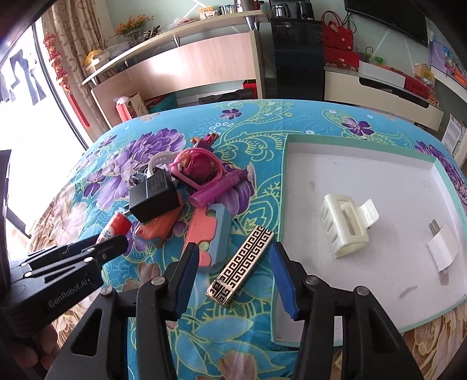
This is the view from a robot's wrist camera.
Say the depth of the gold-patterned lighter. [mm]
Roughly 133 mm
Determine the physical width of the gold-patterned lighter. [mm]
Roughly 20 mm
